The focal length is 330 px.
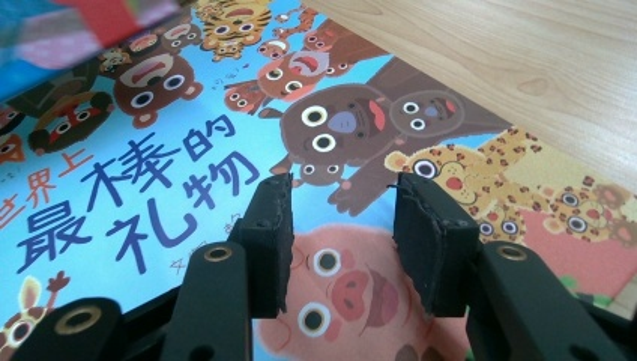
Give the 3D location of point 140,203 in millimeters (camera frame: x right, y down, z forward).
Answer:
(-72, 10, 133)

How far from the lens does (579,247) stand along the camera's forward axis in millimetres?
100

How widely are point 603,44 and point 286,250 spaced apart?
0.205m

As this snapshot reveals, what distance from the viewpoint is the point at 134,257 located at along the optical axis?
12.0 centimetres

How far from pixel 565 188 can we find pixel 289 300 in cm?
10.1

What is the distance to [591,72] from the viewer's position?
0.538ft

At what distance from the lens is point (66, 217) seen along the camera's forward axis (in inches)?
5.30

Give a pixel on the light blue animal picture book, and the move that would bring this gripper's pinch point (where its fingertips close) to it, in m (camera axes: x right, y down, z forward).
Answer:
(152, 151), offset (-0.084, -0.020, 0.036)

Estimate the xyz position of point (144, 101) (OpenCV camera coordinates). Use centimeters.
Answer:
(-8.9, -4.1, 16.8)

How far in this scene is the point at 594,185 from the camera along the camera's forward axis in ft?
0.362

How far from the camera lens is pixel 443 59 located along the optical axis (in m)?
0.184

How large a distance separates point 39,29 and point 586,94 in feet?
0.769

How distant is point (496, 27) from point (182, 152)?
190mm

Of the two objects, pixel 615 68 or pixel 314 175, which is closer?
pixel 314 175

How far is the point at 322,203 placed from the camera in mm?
121

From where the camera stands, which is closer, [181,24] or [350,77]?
[350,77]

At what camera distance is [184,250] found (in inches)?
4.68

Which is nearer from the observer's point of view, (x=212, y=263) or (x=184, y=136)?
(x=212, y=263)
